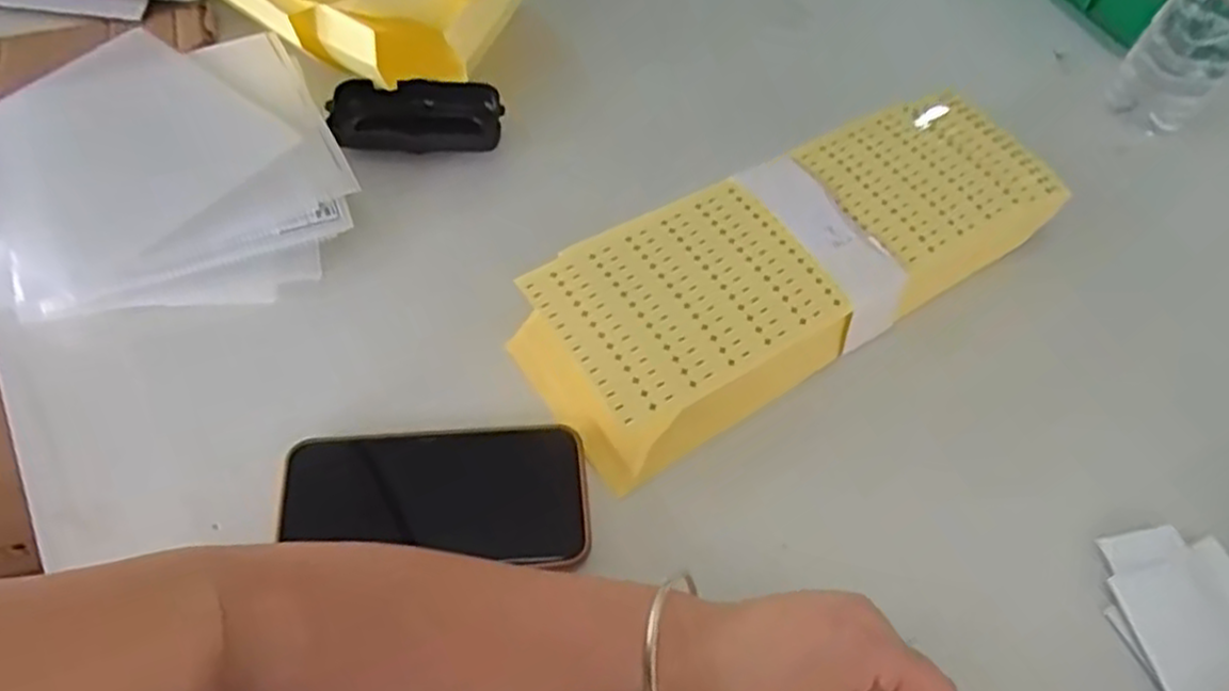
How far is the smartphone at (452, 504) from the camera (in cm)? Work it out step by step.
Edges: (281, 497), (586, 497)
Physical size across the view ≈ 16.0 cm
Size in the image = 586 - 281 = 305 px
Focal length ≈ 810 px
Depth = focal length * physical size / size in the image = 810 * 16.0 / 305 = 42.5 cm
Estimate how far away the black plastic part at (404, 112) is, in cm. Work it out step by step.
Edges: (326, 109), (505, 109)
Physical size across the view ≈ 12.1 cm
Size in the image = 505 - 326 = 179 px
Depth = focal length * physical size / size in the image = 810 * 12.1 / 179 = 54.8 cm
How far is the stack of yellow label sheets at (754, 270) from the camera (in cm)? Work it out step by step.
Edges: (545, 406), (997, 123)
Physical size across the view ≈ 32.2 cm
Size in the image = sqrt((997 - 545)^2 + (406 - 123)^2) = 533 px
Depth = focal length * physical size / size in the image = 810 * 32.2 / 533 = 48.9 cm
